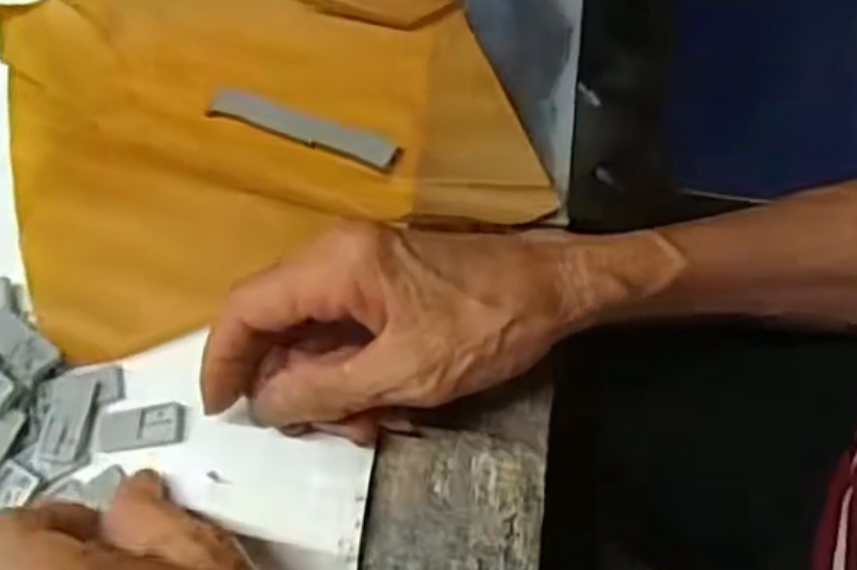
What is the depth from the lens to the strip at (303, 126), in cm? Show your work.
Edges: (212, 98), (397, 159)
Physical span parallel to the image plane ≈ 8.0 cm
Span in the image = √((397 - 212)² + (159 - 98)²) = 195 px
Focal length ≈ 870 px
Depth = focal length · physical span / span in the image = 870 · 8.0 / 195 = 35.7 cm
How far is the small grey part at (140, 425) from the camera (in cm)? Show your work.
Edges: (94, 431), (186, 424)
Physical span parallel to the image plane ≈ 3.1 cm
Span in the image = √((186 - 94)² + (431 - 424)²) = 92 px
Depth = focal length · physical span / span in the image = 870 · 3.1 / 92 = 29.3 cm
